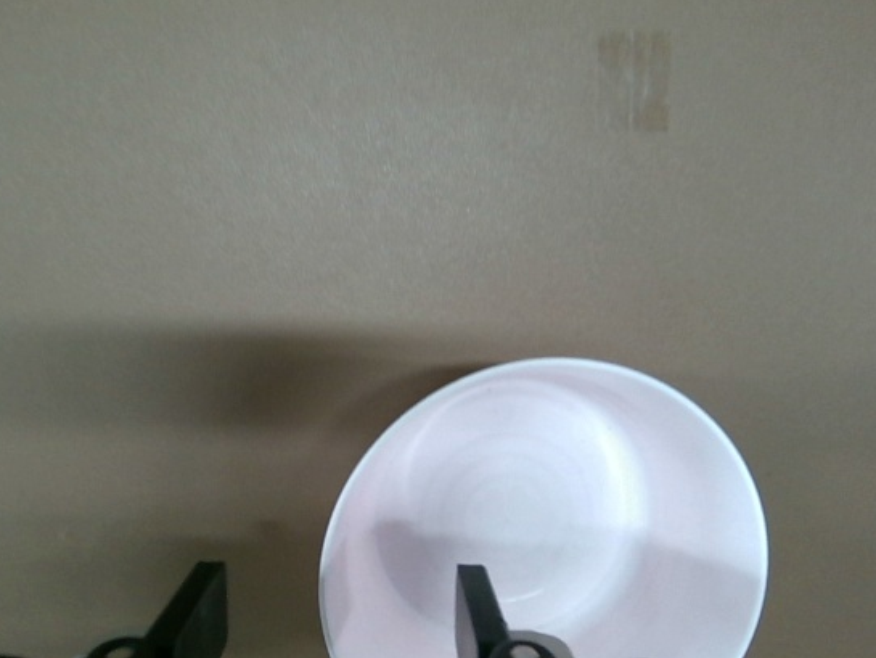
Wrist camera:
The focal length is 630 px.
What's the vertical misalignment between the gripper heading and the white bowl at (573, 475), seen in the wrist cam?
up by 2.1 cm
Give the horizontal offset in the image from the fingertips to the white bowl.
right by 7.3 cm
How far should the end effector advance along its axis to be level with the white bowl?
~4.0 cm
